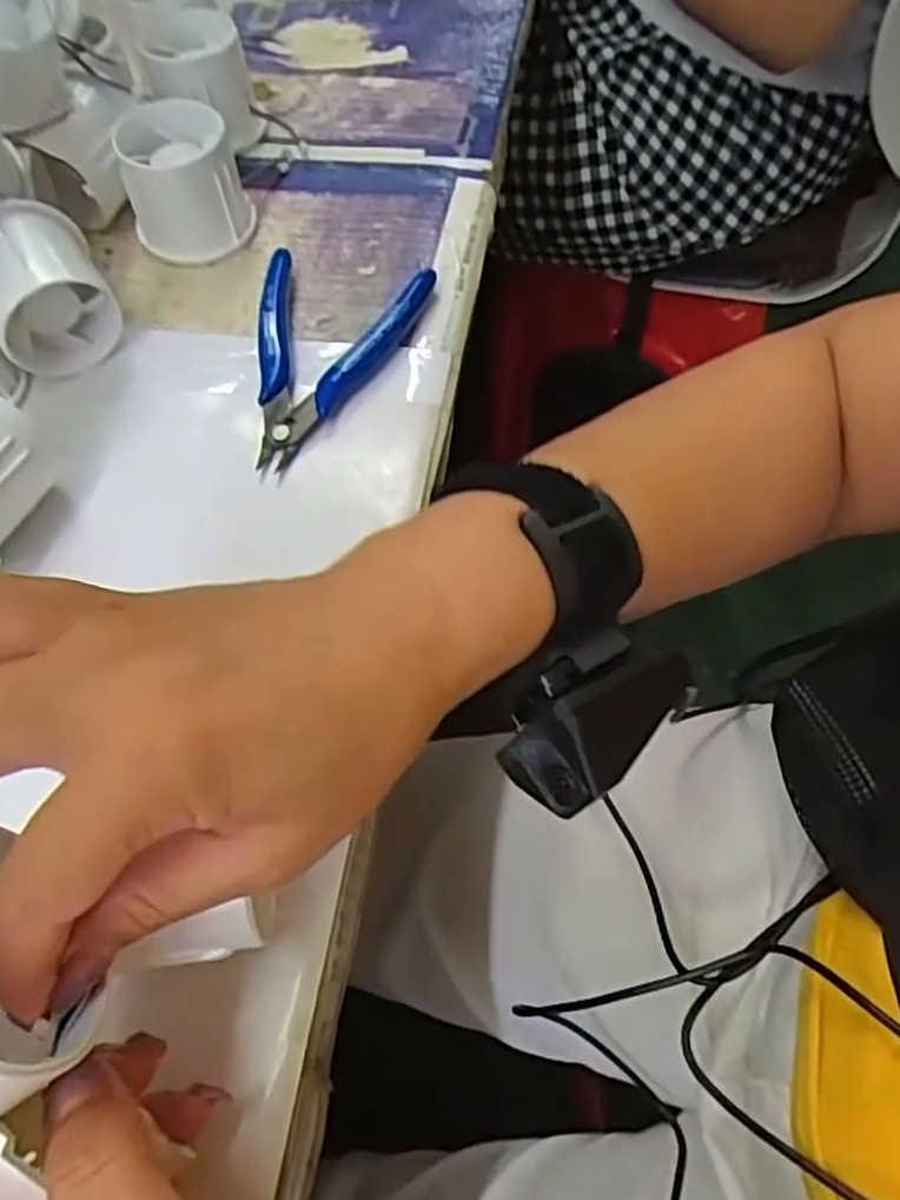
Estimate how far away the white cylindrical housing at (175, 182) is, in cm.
40.0
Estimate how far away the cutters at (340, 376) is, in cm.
36.0
